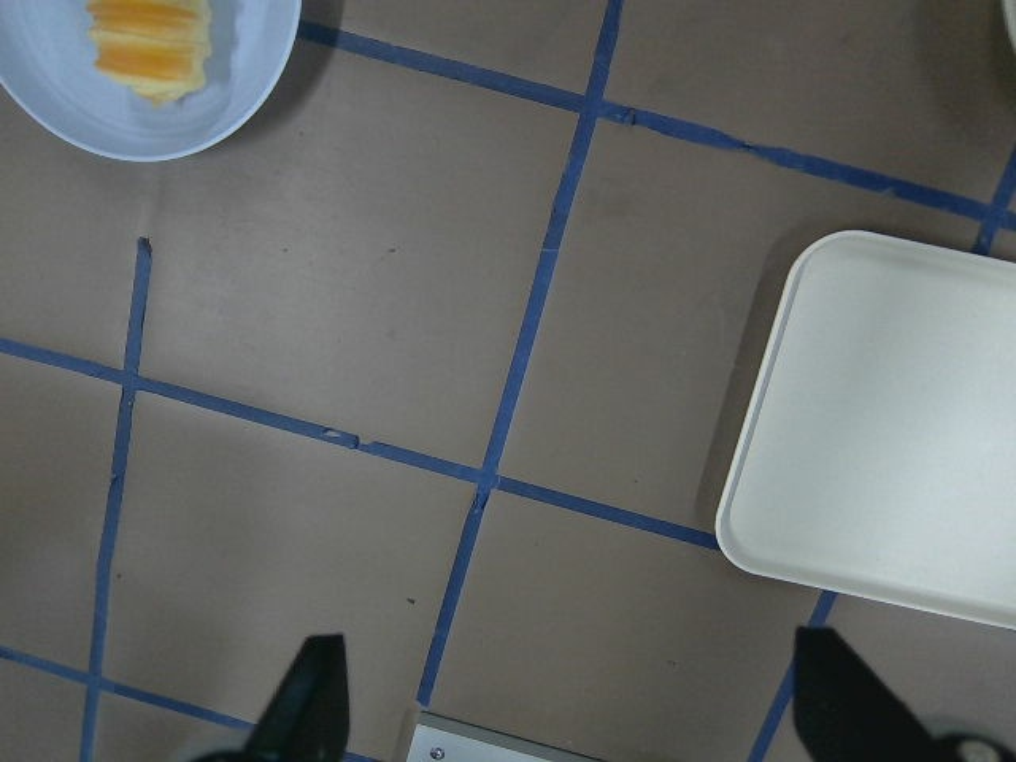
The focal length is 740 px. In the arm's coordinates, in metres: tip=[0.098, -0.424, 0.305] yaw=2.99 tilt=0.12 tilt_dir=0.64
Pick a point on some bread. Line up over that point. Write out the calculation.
Bread: at (153, 43)
Where the gripper would land: (572, 377)
Gap right in the picture ≈ -0.221 m
Gap up in the picture ≈ 0.192 m
Picture right, in the arm's axes = (cos(yaw), sin(yaw)) = (cos(2.99), sin(2.99)) = (-0.989, 0.151)
Picture up, in the arm's axes = (-sin(yaw), cos(yaw)) = (-0.151, -0.989)
Move = gap right × picture right + gap up × picture up = -0.221 × (-0.989, 0.151) + 0.192 × (-0.151, -0.989) = (0.190, -0.223) m
New position = tip + move = (0.098, -0.424) + (0.190, -0.223) = (0.288, -0.647) m
Distance to move = √(0.190² + (-0.223)²) = 0.293 m
Lined up already (within 0.02 m)? 0.293 ≥ 0.02, so no
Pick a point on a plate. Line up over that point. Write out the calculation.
Plate: at (869, 488)
Where the gripper would land: (572, 377)
Gap right in the picture ≈ 0.184 m
Gap up in the picture ≈ -0.071 m
Picture right, in the arm's axes = (cos(yaw), sin(yaw)) = (cos(2.99), sin(2.99)) = (-0.989, 0.151)
Picture up, in the arm's axes = (-sin(yaw), cos(yaw)) = (-0.151, -0.989)
Move = gap right × picture right + gap up × picture up = 0.184 × (-0.989, 0.151) + (-0.071) × (-0.151, -0.989) = (-0.171, 0.098) m
New position = tip + move = (0.098, -0.424) + (-0.171, 0.098) = (-0.073, -0.326) m
Distance to move = √((-0.171)² + 0.098²) = 0.197 m
Lined up already (within 0.02 m)? 0.197 ≥ 0.02, so no
